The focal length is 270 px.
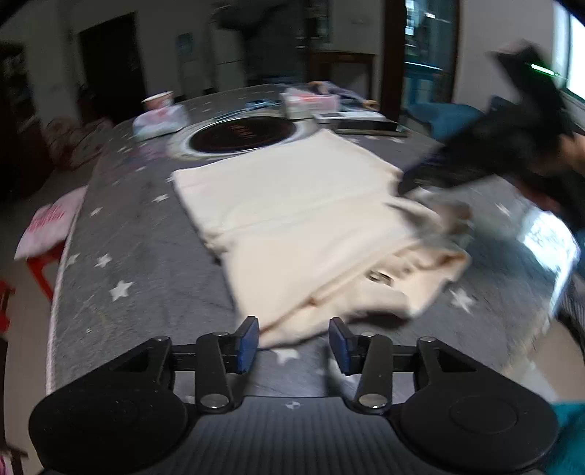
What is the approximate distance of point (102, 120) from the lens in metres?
2.406

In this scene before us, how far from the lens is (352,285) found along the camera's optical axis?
20.2cm

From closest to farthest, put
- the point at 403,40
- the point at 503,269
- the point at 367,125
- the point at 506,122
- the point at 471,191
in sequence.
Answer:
the point at 506,122 < the point at 503,269 < the point at 471,191 < the point at 367,125 < the point at 403,40

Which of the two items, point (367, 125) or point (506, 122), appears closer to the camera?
point (506, 122)

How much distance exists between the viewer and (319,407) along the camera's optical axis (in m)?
0.056

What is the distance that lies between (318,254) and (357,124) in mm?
399

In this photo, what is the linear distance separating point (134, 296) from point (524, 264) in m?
0.415

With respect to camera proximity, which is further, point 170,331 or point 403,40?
point 403,40

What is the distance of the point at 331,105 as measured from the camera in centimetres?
54.5

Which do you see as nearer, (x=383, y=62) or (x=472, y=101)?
(x=472, y=101)

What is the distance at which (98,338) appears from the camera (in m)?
0.186

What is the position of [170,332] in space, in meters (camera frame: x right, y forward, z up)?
(-0.099, 0.195, -0.060)

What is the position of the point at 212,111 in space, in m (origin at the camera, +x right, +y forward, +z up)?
(-0.236, 0.683, 0.424)

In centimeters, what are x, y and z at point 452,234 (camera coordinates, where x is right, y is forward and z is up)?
(16.6, 25.0, 2.4)

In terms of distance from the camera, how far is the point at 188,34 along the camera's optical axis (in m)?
3.139

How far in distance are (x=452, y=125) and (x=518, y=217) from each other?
1.292 meters

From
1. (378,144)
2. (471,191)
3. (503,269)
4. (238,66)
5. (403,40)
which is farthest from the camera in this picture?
(238,66)

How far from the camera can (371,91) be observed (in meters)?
2.370

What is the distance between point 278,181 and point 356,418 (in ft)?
1.048

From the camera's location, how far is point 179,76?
3.587 metres

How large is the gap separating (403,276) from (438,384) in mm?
163

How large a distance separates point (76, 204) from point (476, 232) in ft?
3.465

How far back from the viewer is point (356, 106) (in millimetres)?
585
